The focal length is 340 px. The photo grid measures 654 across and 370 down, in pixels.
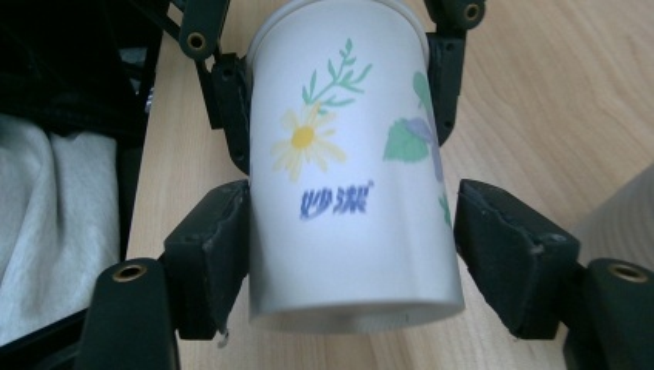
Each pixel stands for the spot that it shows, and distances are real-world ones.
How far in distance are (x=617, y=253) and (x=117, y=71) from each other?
0.39 meters

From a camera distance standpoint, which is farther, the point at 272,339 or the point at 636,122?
the point at 636,122

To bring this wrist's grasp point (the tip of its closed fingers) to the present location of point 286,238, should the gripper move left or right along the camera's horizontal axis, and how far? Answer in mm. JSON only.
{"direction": "left", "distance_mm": 17}

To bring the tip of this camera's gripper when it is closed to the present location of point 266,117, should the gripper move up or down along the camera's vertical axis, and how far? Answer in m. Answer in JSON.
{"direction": "up", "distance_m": 0.023}

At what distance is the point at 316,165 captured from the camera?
7.0 cm

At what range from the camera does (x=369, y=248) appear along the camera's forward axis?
6.4cm

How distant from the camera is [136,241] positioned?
21.1 centimetres

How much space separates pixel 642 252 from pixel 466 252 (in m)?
0.07

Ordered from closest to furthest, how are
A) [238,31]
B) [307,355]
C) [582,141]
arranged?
[307,355] → [582,141] → [238,31]

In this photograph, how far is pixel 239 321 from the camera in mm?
175

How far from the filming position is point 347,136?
7.1 centimetres

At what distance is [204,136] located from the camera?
0.25 metres

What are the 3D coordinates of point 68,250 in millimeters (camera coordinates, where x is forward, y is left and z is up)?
(214, 166, -42)

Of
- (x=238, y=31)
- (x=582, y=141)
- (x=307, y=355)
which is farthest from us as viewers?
(x=238, y=31)

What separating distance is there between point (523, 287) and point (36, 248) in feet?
0.82

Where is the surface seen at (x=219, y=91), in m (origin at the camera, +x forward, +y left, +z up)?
(0.094, 0.030, 0.026)

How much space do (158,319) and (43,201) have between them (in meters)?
0.23

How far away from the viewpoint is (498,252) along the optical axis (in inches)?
2.77

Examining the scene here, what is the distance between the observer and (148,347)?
0.158 ft

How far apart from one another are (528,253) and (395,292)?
0.083 feet

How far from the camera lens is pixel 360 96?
7.5 cm

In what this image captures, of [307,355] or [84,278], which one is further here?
[84,278]

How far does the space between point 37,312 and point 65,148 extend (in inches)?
5.66

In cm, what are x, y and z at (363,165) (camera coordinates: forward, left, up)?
(6.9, -0.8, 0.4)

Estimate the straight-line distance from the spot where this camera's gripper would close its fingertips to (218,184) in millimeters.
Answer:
136

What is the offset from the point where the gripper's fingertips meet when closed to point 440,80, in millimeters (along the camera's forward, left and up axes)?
(4, -31, 43)
